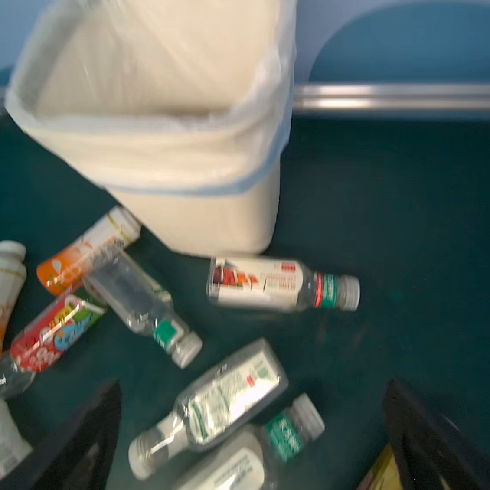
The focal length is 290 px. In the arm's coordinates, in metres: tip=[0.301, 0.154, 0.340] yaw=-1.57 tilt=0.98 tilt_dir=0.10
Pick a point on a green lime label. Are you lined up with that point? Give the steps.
Green lime label: pixel (284, 438)
Spot straight below the gripper: (279, 398)
Gap right in the image ≈ 0.005 m
Gap up in the image ≈ -0.036 m
Image right, in the arm's axes = (cos(yaw), sin(yaw)) = (cos(-1.57), sin(-1.57)) = (0.001, -1.000)
Image up, in the arm's axes = (-sin(yaw), cos(yaw)) = (1.000, 0.001)
Move = gap right × image right + gap up × image up = 0.005 × (0.001, -1.000) + (-0.036) × (1.000, 0.001) = (-0.036, -0.005) m
New position = tip + move = (0.301, 0.154) + (-0.036, -0.005) = (0.265, 0.149) m
Distance to move = √((-0.036)² + (-0.005)²) = 0.036 m
Lined up (within 0.02 m)? 0.036 ≥ 0.02, so no
